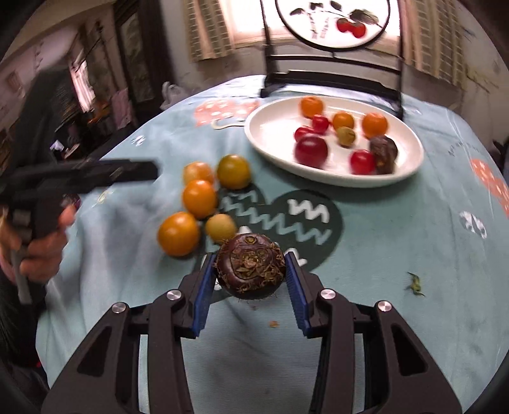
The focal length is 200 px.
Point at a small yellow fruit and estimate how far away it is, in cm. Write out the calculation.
Location: (219, 227)
Edges: (207, 234), (233, 221)
Size in pixels = √((233 − 207)² + (234 − 221)²) = 29 px
Real size ≈ 2.6 cm
Depth = focal length × real size / size in pixels = 200 × 2.6 / 29 = 17.9 cm
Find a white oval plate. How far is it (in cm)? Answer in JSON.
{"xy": [269, 128], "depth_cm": 28.8}
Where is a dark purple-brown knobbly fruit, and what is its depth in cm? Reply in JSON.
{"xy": [250, 263], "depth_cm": 10.4}
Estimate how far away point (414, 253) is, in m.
0.12
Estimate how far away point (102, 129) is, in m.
2.21
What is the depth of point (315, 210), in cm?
18.0
